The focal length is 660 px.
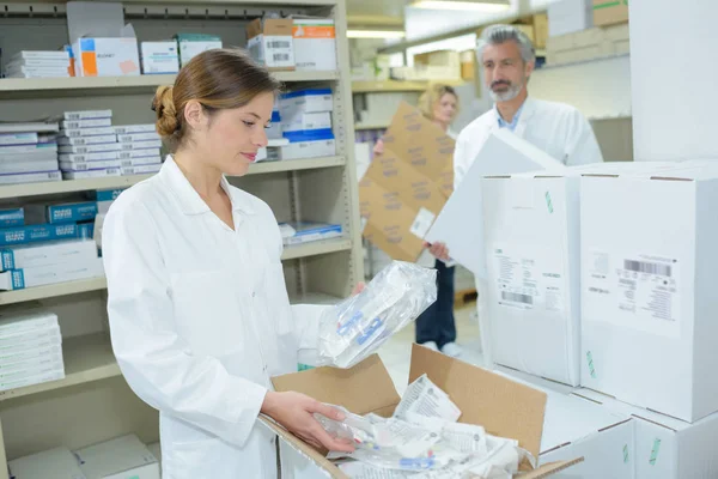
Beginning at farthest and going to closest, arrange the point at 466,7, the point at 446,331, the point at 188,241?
1. the point at 466,7
2. the point at 446,331
3. the point at 188,241

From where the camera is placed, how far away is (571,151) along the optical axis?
103 inches

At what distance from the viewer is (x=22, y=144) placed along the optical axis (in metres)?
2.19

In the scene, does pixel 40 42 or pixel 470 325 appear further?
pixel 470 325

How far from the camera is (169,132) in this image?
148 cm

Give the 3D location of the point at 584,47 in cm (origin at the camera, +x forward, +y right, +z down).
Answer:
(404, 139, -118)

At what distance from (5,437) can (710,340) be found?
2.47 meters

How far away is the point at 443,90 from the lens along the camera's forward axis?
14.9ft

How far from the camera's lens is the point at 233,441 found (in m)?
1.29

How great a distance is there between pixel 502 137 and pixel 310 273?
164cm

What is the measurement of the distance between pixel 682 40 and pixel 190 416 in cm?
131

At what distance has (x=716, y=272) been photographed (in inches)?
44.1

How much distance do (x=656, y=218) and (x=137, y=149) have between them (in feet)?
6.01

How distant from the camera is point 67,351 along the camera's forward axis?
246 centimetres

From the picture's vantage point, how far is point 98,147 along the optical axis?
90.8 inches

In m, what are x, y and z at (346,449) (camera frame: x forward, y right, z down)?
(1.06, -0.02, 0.34)

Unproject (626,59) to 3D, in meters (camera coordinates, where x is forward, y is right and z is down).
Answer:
(4.03, 1.64, -1.11)

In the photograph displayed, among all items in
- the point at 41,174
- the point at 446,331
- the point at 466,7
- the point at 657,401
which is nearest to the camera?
the point at 657,401

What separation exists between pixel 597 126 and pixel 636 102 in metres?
2.92

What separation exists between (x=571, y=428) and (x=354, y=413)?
0.40 metres

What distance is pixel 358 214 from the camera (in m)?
2.78

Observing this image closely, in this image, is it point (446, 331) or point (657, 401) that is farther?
point (446, 331)
